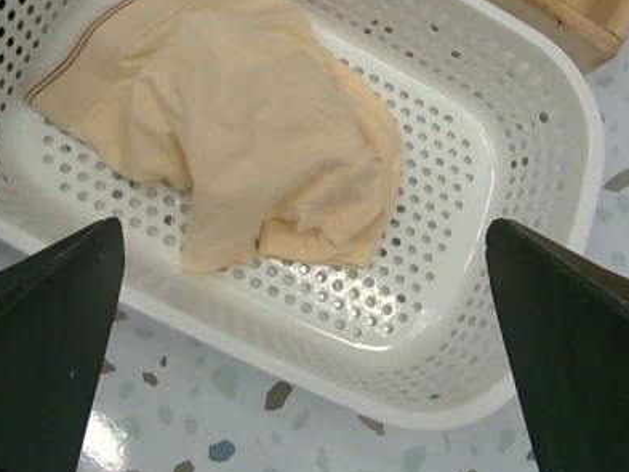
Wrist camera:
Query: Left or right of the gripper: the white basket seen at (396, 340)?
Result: Right
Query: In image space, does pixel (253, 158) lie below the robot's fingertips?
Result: No
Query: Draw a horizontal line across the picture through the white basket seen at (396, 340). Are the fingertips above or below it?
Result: Above
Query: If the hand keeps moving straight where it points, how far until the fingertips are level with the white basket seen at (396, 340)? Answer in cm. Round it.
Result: About 9 centimetres
